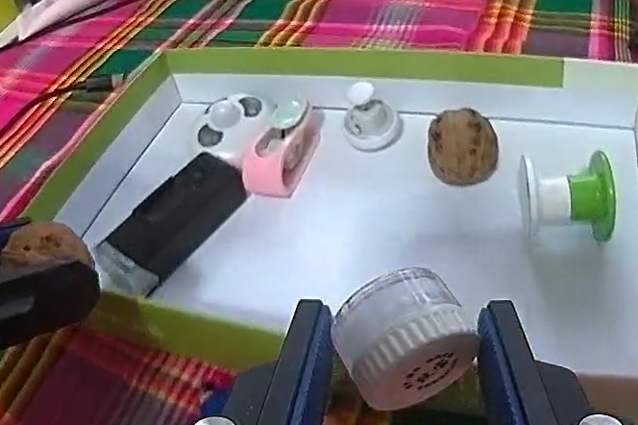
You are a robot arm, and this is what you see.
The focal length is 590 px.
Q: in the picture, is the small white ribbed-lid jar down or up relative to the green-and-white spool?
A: down
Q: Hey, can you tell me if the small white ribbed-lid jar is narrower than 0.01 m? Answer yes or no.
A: no
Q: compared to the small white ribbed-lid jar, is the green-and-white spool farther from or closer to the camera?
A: farther
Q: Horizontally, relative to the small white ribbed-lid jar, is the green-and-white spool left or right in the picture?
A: right
